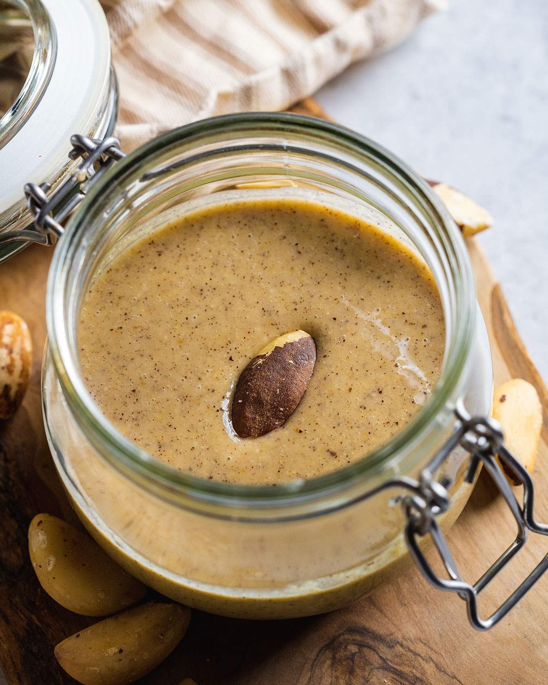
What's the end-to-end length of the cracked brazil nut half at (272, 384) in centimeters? Roughly 3 cm at its longest.
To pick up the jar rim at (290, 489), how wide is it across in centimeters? That'd be about 9 cm.
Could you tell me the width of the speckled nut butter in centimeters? It's about 9 cm across.
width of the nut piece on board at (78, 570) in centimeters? 2 cm, roughly.
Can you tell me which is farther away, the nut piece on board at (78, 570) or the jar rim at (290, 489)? The nut piece on board sits farther back.
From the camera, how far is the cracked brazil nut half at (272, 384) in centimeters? Around 30 cm.
